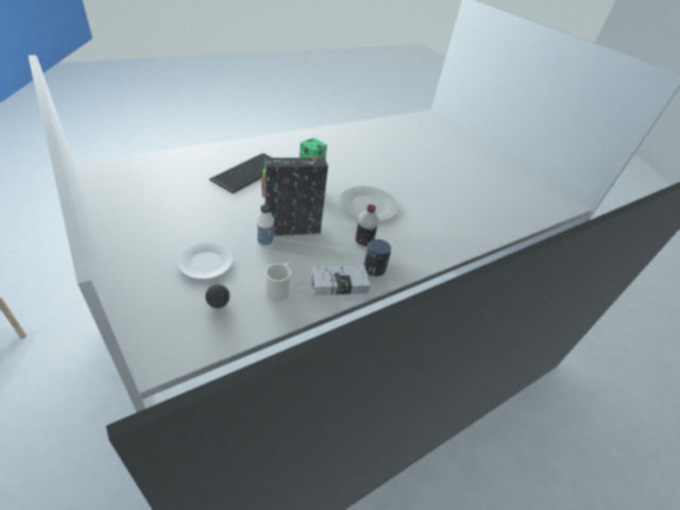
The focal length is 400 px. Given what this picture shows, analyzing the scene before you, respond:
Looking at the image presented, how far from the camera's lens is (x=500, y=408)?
1947mm

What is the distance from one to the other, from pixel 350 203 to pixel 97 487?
1.424 meters

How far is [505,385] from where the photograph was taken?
1670 mm

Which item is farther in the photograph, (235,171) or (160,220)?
(235,171)

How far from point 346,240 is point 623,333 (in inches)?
79.38

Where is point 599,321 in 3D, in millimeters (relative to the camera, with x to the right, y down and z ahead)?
(1584, 405, 2460)

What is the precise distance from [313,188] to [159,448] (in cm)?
88.8

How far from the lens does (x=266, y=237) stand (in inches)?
50.86

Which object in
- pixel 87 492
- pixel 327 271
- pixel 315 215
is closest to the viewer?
pixel 327 271

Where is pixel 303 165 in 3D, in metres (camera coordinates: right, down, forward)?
(-0.111, -0.271, 1.219)

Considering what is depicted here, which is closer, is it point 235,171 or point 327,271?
point 327,271

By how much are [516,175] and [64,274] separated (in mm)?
2419

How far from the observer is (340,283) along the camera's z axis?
3.937 feet

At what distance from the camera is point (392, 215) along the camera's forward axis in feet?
5.010

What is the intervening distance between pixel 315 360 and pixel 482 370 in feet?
2.764

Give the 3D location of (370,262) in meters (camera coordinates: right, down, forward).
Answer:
(0.094, 0.025, 1.257)

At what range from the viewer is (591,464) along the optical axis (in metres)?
1.799

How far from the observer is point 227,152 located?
174.0cm

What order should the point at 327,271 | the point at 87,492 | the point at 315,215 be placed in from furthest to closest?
the point at 87,492, the point at 315,215, the point at 327,271

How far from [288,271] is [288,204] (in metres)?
0.255

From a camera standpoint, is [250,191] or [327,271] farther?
[250,191]

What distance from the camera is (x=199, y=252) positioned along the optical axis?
1.268 m

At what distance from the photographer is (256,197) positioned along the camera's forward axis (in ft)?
5.015
